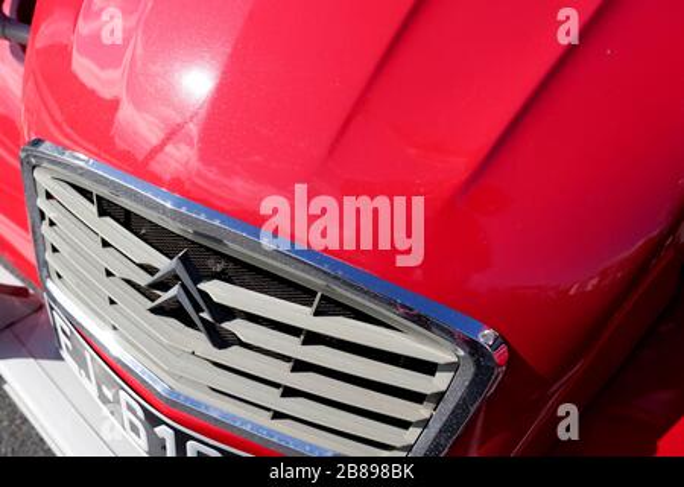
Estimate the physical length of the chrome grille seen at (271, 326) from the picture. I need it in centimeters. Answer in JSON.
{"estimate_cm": 46.8}
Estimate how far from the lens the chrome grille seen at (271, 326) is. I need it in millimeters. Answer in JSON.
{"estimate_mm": 1243}
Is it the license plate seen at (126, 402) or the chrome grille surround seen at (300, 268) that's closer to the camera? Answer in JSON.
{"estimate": "chrome grille surround"}
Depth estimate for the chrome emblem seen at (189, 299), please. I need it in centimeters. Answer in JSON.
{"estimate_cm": 123.4}
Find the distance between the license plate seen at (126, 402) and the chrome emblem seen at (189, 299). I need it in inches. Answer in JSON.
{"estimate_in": 9.2}
